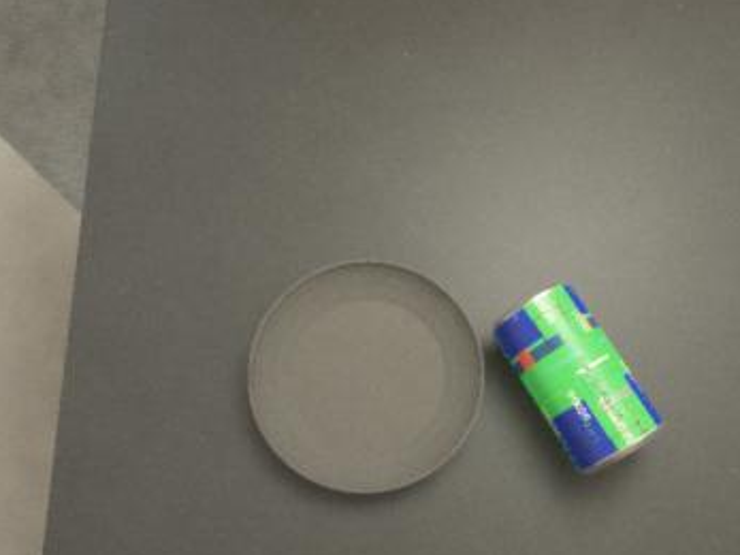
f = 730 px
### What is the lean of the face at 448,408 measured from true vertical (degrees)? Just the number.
70

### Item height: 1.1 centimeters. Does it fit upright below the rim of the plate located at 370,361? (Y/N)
Y.

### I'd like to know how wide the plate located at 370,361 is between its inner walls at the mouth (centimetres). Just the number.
16.8

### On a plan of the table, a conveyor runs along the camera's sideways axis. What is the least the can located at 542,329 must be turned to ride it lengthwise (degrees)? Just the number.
61

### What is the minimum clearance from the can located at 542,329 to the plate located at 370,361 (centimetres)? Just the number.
1.1

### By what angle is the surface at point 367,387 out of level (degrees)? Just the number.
0

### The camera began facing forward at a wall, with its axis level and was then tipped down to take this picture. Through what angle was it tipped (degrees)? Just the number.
71

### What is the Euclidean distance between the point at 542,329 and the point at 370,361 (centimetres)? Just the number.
13.4

